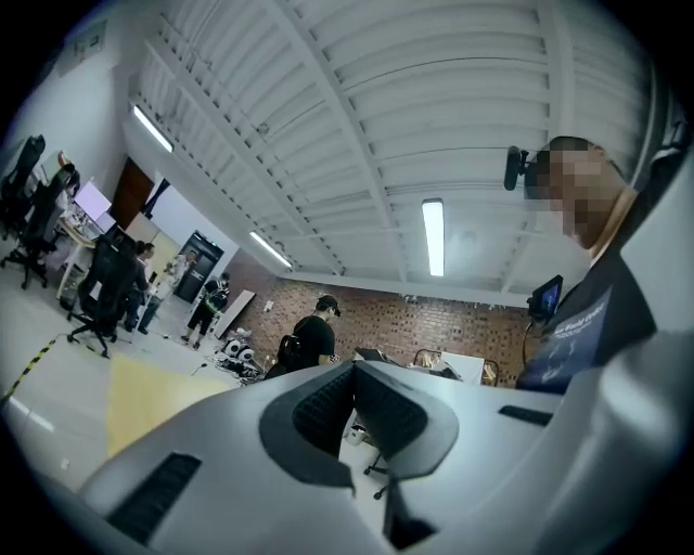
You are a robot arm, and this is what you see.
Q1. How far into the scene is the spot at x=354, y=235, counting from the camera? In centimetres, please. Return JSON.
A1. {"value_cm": 272.2}

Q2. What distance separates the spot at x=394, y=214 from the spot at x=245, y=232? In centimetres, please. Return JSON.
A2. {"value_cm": 352.5}

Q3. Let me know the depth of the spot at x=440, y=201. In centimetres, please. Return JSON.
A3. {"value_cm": 123.5}

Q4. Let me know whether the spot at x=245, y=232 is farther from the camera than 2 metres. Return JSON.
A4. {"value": true}

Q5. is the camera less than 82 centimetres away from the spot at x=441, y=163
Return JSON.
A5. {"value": false}

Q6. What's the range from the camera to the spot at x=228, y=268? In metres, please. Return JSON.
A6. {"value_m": 7.531}

